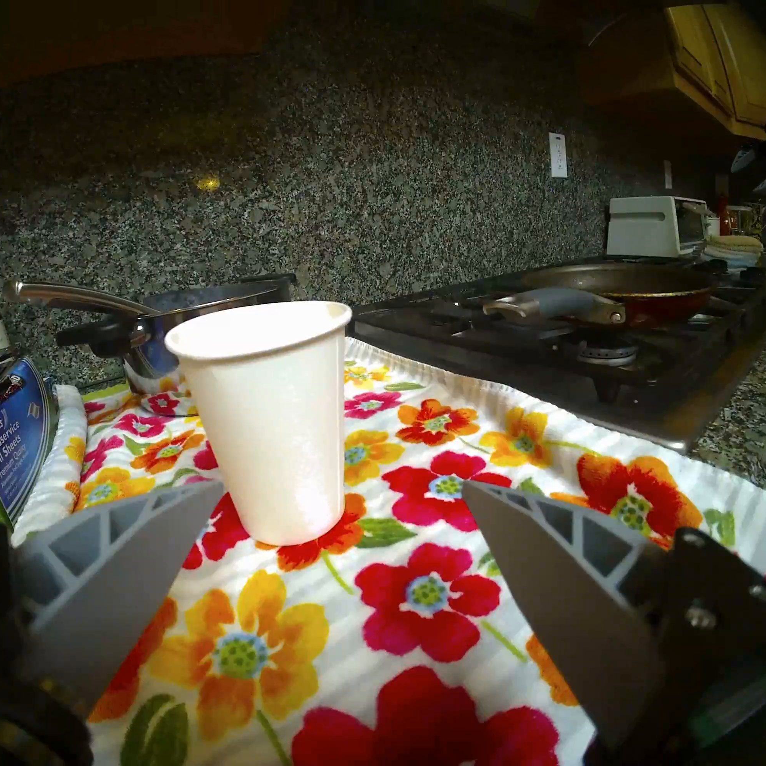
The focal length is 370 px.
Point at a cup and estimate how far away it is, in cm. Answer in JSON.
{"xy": [270, 422], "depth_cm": 14.8}
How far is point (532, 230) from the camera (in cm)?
88.2
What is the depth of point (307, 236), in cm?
63.0
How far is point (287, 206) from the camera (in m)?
0.601
